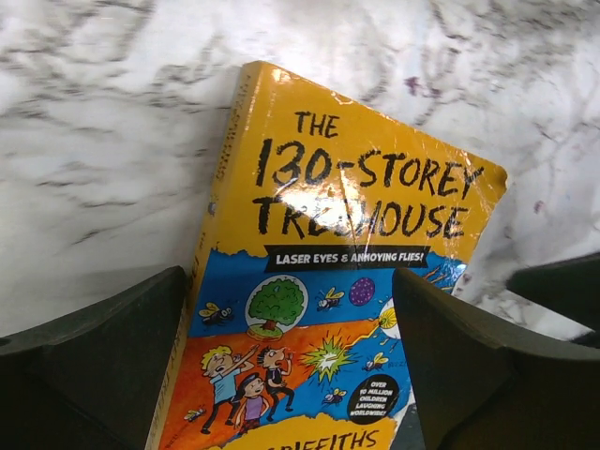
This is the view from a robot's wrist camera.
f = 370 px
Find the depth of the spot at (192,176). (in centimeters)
14.4 cm
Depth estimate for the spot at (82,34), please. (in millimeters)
115 mm
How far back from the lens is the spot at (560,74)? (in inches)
9.1 in
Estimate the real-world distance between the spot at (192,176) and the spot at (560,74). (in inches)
9.4 in
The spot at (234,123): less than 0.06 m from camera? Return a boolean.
False
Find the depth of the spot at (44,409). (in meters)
0.069 m
